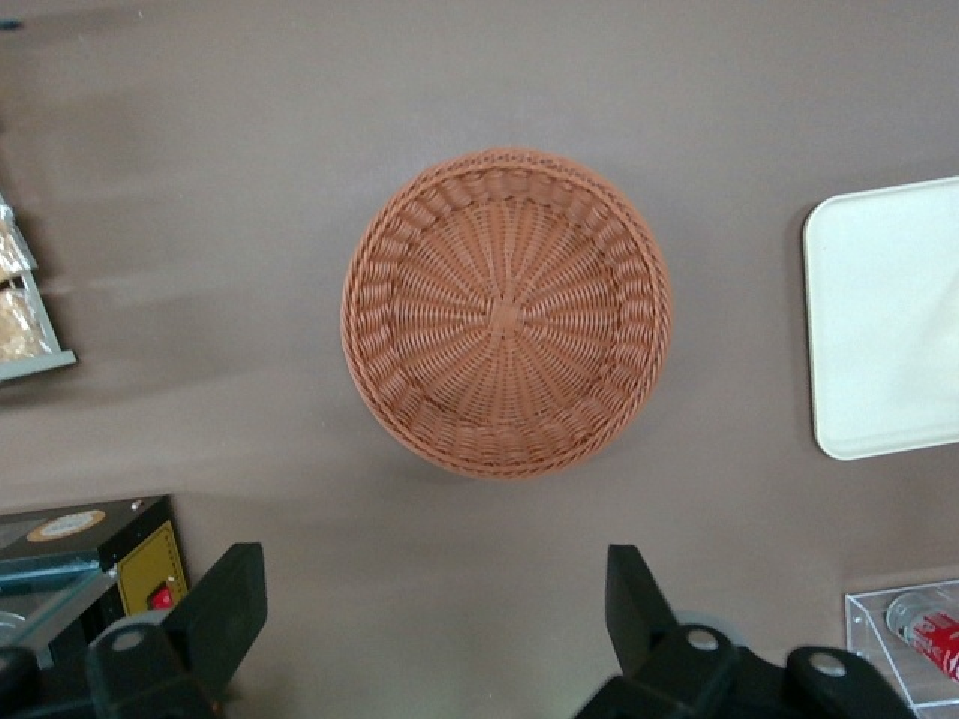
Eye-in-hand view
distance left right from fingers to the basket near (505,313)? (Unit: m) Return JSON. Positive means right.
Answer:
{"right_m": 0.036}
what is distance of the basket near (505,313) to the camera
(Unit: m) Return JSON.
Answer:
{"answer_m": 0.557}
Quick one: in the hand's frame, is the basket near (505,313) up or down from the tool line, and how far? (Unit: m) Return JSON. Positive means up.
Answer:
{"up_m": 0.037}
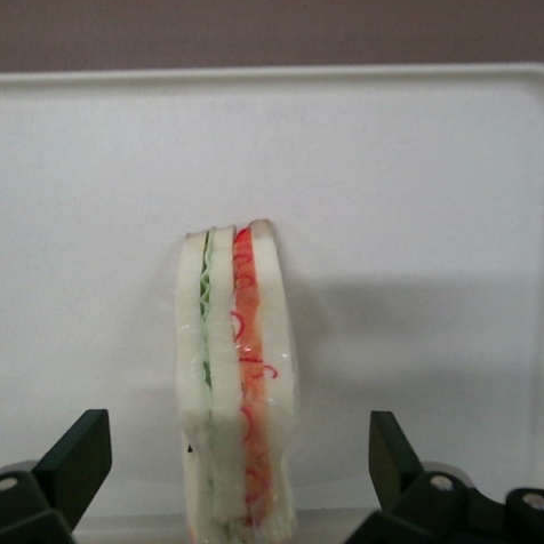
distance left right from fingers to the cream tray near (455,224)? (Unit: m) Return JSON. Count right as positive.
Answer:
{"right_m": 0.109}
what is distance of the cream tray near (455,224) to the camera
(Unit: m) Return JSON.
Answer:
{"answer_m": 0.239}
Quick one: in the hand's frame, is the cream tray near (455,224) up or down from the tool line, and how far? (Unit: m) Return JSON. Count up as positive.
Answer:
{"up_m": 0.066}
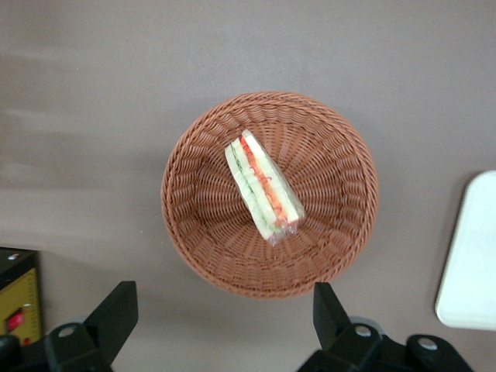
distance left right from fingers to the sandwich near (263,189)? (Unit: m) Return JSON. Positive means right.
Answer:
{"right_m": 0.029}
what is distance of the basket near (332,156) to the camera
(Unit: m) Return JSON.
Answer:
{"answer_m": 0.432}
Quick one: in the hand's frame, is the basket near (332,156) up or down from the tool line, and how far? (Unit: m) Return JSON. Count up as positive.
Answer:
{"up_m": 0.055}
